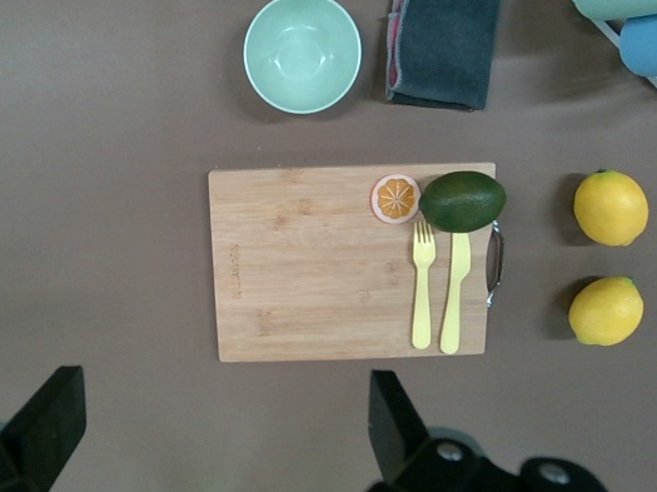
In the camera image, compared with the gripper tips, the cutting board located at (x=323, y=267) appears higher.
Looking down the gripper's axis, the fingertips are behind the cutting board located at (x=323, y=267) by 16 in.
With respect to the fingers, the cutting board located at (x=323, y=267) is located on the right.
